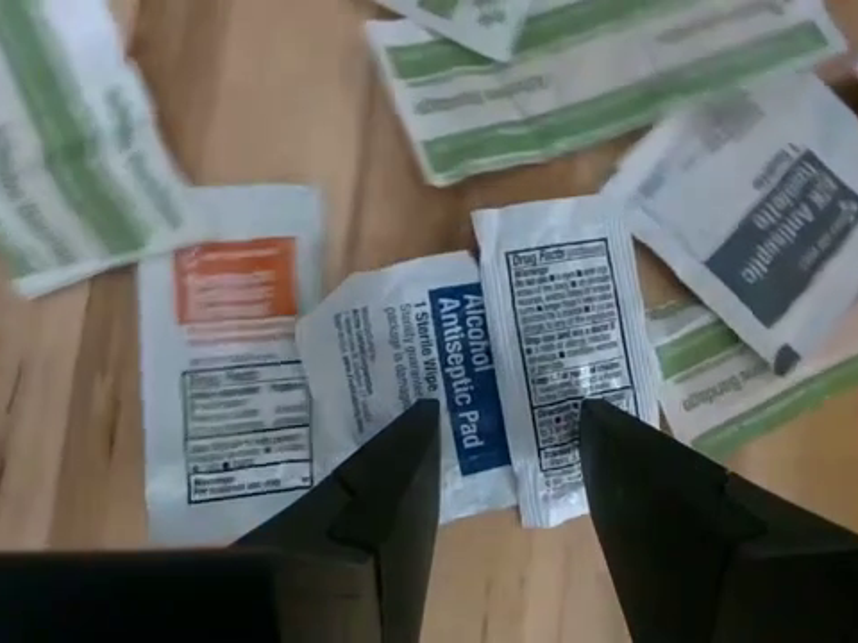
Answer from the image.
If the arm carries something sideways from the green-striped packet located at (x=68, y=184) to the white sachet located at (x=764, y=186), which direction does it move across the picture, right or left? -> right
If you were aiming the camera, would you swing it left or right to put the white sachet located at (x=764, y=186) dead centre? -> right
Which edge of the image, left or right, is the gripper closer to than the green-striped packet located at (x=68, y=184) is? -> right
